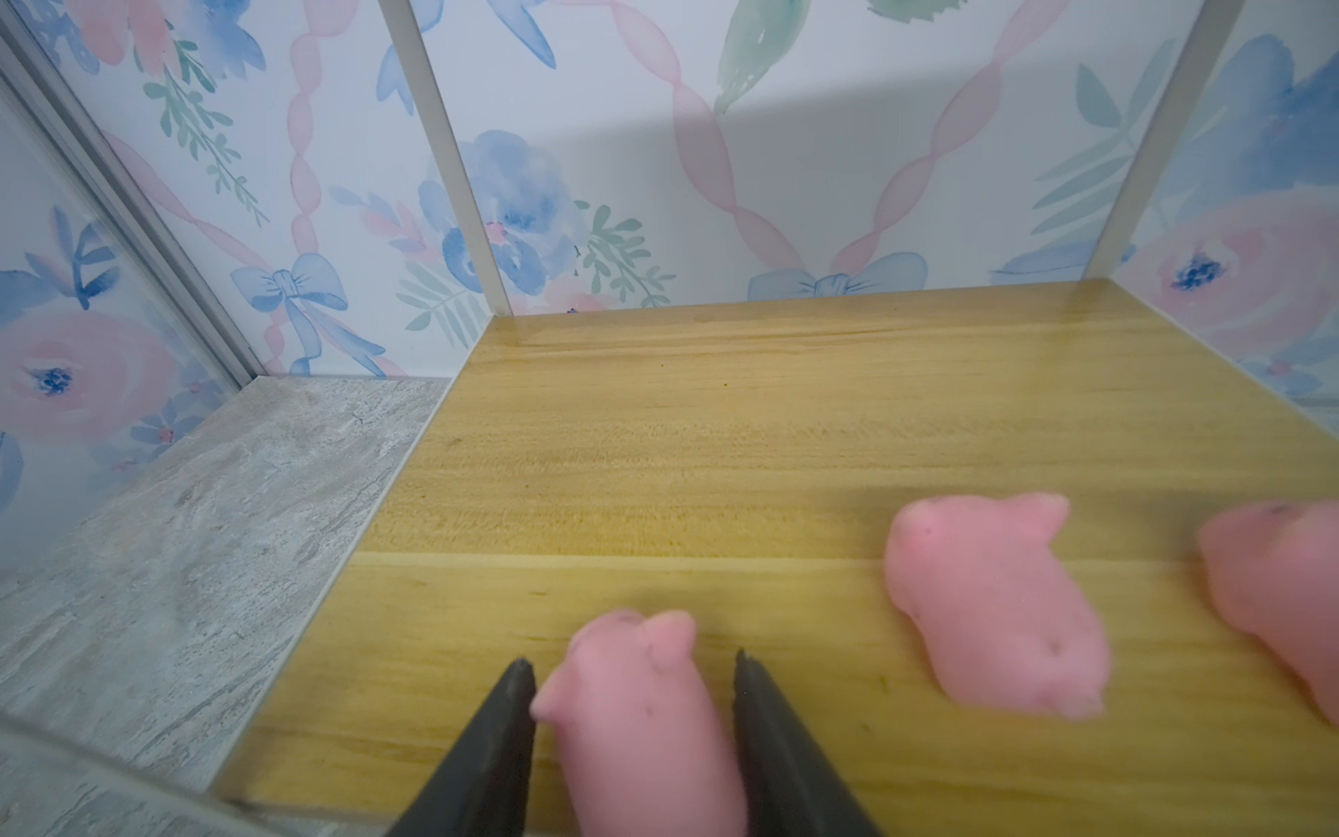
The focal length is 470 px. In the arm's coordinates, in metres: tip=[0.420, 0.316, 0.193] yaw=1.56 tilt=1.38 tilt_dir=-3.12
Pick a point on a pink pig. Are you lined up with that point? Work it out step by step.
Pink pig: pixel (637, 724)
Going straight down, the gripper lands at: (628, 685)
Gap right in the image ≈ 0.003 m
Gap up in the image ≈ -0.011 m
Image right, in the arm's axes = (cos(yaw), sin(yaw)) = (cos(1.56), sin(1.56)) = (0.011, 1.000)
Image up, in the arm's axes = (-sin(yaw), cos(yaw)) = (-1.000, 0.011)
Move = gap right · image right + gap up · image up = 0.003 · (0.011, 1.000) + (-0.011) · (-1.000, 0.011) = (0.011, 0.003) m
Target = tip + move = (0.420, 0.316) + (0.011, 0.003) = (0.431, 0.319) m
Length of the move = √(0.011² + 0.003²) = 0.011 m
Lined up (within 0.02 m)? 0.011 < 0.02, so yes
